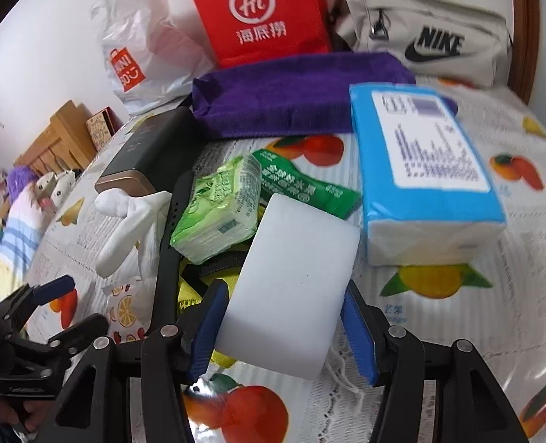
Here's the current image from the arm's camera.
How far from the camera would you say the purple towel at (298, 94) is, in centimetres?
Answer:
31.2 cm.
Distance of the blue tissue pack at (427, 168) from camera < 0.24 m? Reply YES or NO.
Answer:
YES
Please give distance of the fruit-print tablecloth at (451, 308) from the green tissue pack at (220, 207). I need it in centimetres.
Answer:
About 15.4 cm.
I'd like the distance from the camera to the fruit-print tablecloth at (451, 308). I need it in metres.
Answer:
I'd say 0.115 m.
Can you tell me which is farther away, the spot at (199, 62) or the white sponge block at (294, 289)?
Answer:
The spot at (199, 62) sits farther back.
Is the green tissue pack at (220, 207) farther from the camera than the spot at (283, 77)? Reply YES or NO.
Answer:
NO
